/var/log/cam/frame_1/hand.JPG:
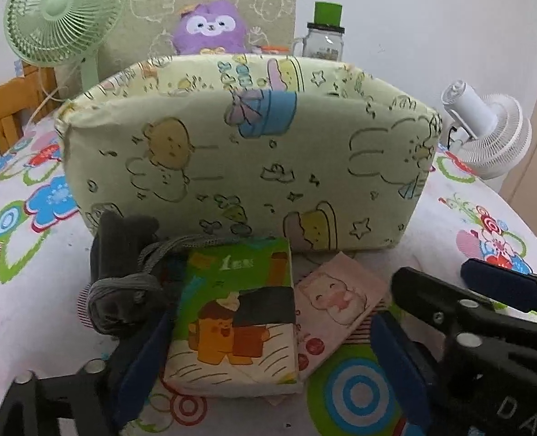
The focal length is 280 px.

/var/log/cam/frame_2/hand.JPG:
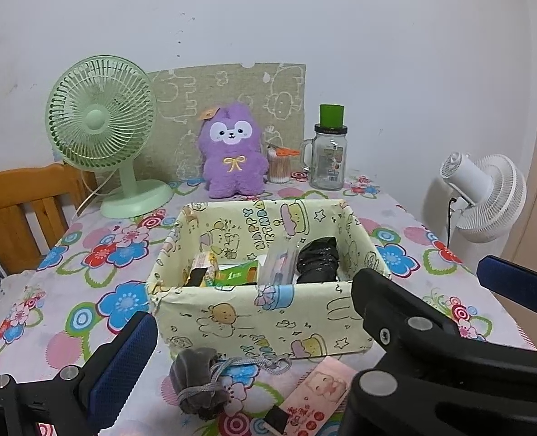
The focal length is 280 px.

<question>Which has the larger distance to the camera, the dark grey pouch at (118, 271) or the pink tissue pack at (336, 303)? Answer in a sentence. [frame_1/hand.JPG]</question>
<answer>Checking the dark grey pouch at (118, 271) against the pink tissue pack at (336, 303), the farther from the camera turns out to be the pink tissue pack.</answer>
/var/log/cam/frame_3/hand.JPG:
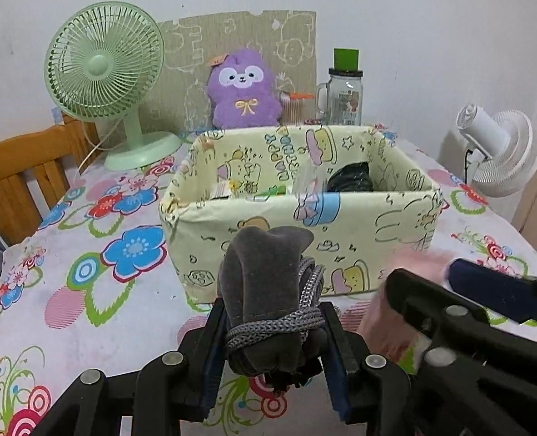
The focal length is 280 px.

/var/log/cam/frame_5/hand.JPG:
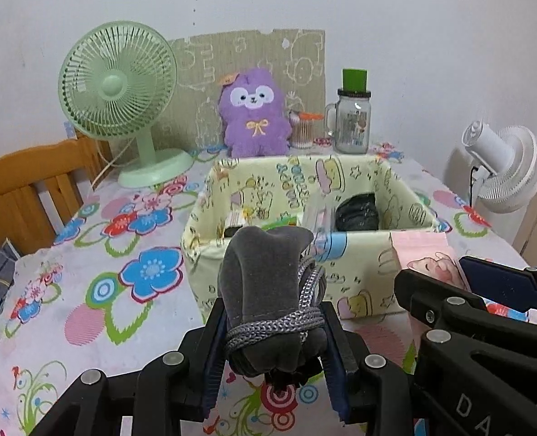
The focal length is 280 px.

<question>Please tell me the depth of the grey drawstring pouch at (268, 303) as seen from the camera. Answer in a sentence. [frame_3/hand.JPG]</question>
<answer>The estimated depth of the grey drawstring pouch at (268, 303) from the camera is 0.086 metres.</answer>
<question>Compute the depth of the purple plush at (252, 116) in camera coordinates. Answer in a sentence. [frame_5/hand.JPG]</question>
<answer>Relative to the camera, the purple plush at (252, 116) sits at a depth of 0.543 metres.</answer>
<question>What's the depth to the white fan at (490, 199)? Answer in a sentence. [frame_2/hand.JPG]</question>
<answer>The depth at the white fan at (490, 199) is 0.610 metres.</answer>
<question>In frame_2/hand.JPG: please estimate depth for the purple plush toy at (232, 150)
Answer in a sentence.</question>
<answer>Relative to the camera, the purple plush toy at (232, 150) sits at a depth of 0.571 metres.</answer>
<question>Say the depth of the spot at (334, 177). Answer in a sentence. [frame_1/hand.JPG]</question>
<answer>Seen from the camera, the spot at (334, 177) lies at a depth of 0.133 metres.</answer>
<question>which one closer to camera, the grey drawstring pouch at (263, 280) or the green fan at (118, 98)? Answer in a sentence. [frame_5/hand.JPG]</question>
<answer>Out of the grey drawstring pouch at (263, 280) and the green fan at (118, 98), closest to the camera is the grey drawstring pouch.</answer>
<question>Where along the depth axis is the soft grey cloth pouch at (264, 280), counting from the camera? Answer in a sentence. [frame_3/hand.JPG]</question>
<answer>Looking through the camera, the soft grey cloth pouch at (264, 280) is about 0.088 metres away.</answer>
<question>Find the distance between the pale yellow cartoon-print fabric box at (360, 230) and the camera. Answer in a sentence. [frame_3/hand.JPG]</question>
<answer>Measured from the camera, the pale yellow cartoon-print fabric box at (360, 230) is 0.180 metres away.</answer>
